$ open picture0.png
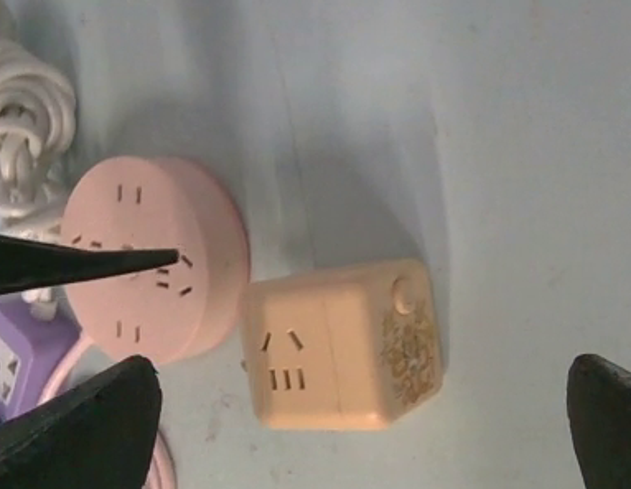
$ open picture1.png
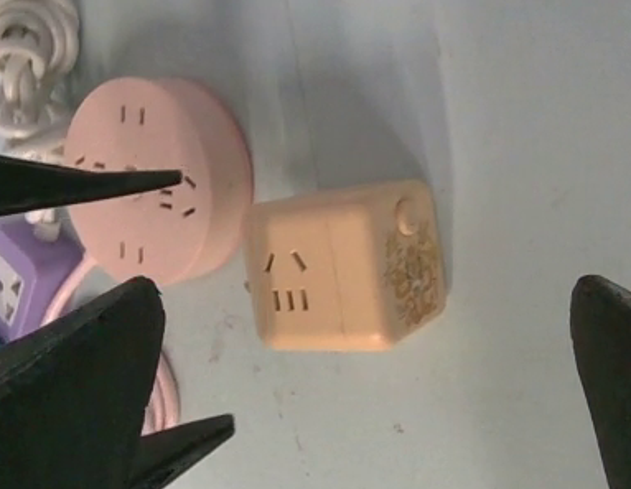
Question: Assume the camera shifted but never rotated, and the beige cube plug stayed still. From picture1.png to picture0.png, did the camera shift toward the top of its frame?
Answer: Yes

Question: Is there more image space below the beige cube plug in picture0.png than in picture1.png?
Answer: No

